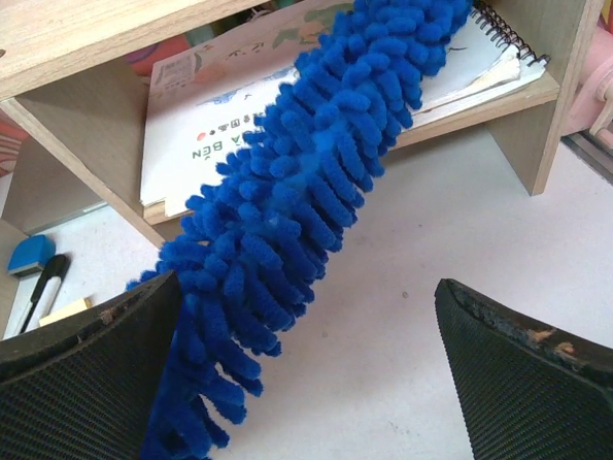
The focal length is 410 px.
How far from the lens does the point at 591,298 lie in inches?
12.18

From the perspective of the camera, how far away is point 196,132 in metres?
0.33

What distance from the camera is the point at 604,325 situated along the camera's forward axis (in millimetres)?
297

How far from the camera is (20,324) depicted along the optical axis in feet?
1.44

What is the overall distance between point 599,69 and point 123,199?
41.0 cm

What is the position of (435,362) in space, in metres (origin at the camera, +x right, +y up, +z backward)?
(0.101, -0.103, -0.314)

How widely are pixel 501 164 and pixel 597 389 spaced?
0.37 meters

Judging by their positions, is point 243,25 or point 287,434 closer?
point 287,434

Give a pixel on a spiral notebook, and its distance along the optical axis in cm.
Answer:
(468, 59), 28.1 cm

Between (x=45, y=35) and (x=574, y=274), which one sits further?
(x=574, y=274)

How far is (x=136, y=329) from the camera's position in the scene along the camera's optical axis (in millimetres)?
112

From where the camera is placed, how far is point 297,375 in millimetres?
337

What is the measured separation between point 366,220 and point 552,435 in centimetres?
33.1

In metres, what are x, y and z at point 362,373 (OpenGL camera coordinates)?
(0.045, -0.116, -0.324)

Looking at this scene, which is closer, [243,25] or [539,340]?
[539,340]

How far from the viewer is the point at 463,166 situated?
40.7 centimetres

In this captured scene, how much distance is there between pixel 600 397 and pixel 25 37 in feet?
0.97

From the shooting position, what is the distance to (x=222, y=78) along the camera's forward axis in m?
0.36
